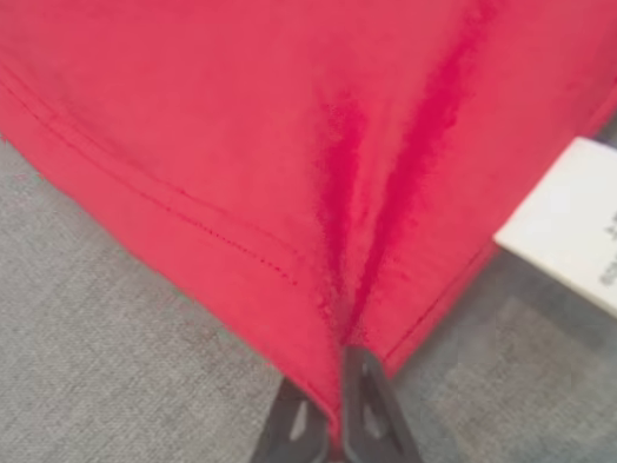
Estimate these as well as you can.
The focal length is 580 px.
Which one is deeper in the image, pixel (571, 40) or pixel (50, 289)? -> Pixel (50, 289).
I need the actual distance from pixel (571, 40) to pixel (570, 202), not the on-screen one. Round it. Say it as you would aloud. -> Five centimetres.
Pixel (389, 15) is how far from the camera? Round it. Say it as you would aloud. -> Sixteen centimetres.
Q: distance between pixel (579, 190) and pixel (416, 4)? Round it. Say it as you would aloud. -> Eight centimetres.
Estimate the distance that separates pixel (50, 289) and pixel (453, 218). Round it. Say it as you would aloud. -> Twelve centimetres.
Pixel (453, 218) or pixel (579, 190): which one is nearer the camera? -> Pixel (579, 190).
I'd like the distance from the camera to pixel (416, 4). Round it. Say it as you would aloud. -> Sixteen centimetres.
